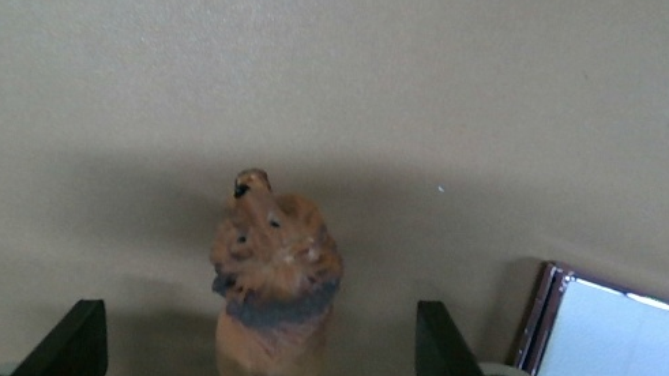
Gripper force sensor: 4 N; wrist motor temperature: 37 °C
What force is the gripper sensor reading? The gripper force sensor reads 4 N.
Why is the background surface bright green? It isn't green; it's a brownish beige.
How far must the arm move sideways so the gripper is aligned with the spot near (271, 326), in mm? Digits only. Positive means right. 4
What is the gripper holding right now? Nothing; its fingers are open.
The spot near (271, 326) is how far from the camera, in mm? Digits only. 136
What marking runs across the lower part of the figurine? A dark, blackish band runs across its lower part.
